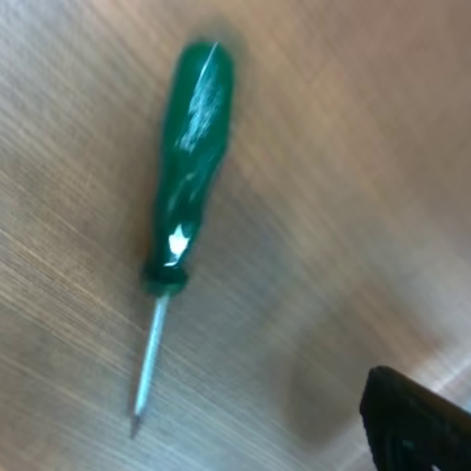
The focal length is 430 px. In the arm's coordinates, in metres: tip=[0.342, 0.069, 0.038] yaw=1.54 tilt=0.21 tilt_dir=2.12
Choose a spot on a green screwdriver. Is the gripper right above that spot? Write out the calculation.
Green screwdriver: at (195, 132)
Going straight down, the gripper lands at: (154, 299)
Offset right in the image ≈ 0.011 m
Offset up in the image ≈ 0.052 m
Image right, in the arm's axes = (cos(yaw), sin(yaw)) = (cos(1.54), sin(1.54)) = (0.031, 1.000)
Image up, in the arm's axes = (-sin(yaw), cos(yaw)) = (-1.000, 0.031)
Move = offset right × image right + offset up × image up = 0.011 × (0.031, 1.000) + 0.052 × (-1.000, 0.031) = (-0.052, 0.013) m
Goal = tip + move = (0.342, 0.069) + (-0.052, 0.013) = (0.290, 0.082) m
Length of the move = √((-0.052)² + 0.013²) = 0.054 m
Lined up (within 0.02 m)? 0.054 ≥ 0.02, so no
